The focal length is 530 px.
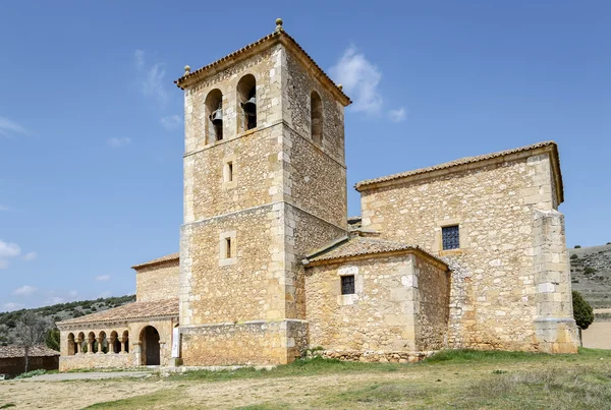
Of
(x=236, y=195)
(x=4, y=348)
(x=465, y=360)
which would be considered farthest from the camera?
(x=4, y=348)

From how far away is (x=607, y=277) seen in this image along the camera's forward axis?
55.4 metres

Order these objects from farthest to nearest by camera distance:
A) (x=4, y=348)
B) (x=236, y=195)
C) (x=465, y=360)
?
(x=4, y=348) → (x=236, y=195) → (x=465, y=360)

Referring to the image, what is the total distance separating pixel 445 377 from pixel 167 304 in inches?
643

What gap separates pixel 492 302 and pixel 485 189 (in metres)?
3.48

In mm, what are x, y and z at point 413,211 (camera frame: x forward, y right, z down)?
(17797, 3645, 205)

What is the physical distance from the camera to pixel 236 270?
16281 millimetres

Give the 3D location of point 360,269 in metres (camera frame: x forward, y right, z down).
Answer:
(15.25, 1.60, 1.85)

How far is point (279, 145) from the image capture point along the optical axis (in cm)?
1614

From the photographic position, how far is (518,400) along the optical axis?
7.17 meters

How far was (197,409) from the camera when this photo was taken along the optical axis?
841 centimetres

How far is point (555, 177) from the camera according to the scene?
1719cm

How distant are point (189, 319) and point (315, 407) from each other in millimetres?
10162

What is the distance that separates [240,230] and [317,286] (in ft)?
9.61

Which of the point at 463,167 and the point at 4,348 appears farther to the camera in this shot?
the point at 4,348

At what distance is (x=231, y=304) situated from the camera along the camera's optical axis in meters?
16.1

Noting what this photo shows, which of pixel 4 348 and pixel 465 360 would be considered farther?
pixel 4 348

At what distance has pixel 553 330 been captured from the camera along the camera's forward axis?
14.7 meters

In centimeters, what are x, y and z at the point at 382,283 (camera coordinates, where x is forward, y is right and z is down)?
(1478, 215, 219)

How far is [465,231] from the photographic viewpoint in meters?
16.7

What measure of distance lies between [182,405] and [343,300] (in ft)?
23.7

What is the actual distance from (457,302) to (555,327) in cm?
287
